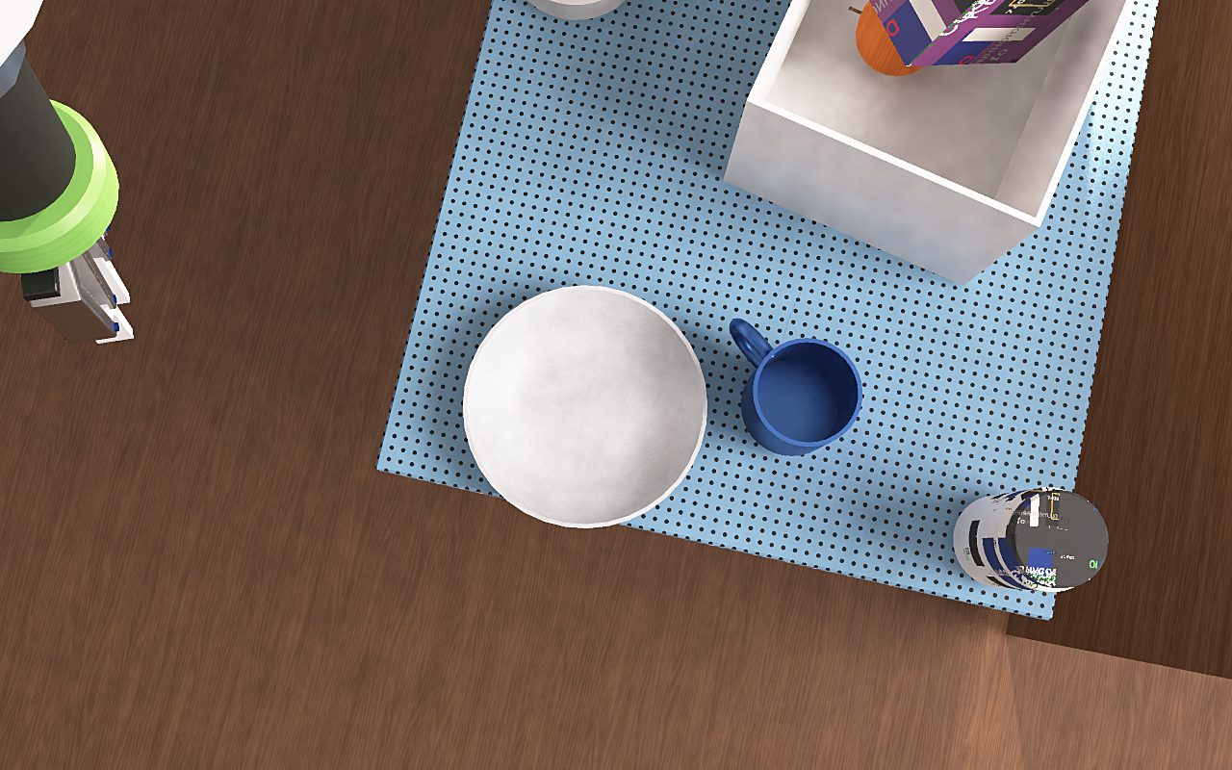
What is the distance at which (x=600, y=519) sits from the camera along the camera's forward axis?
2.924ft

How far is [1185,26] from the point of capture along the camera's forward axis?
5.068 ft

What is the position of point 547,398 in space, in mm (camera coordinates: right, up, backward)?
(-51, -10, -930)

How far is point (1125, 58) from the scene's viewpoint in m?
0.97

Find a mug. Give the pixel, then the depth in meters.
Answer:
[796, 392], 0.931 meters

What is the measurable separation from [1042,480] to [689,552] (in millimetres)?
843

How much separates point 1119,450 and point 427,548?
0.90 m

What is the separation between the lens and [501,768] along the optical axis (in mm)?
1685

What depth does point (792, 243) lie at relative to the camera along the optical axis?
37.44 inches

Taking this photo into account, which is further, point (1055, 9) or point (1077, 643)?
point (1077, 643)

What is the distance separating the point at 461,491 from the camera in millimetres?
1736

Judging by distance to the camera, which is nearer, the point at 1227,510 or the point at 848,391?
the point at 848,391

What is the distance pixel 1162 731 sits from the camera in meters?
1.70

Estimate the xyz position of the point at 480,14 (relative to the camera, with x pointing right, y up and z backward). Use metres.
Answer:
(-0.199, 0.545, -1.831)

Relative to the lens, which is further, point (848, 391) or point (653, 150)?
point (653, 150)

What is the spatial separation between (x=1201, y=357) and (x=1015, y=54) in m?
0.54

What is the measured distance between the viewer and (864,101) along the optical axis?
0.96 meters

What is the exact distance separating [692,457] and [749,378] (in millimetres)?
76
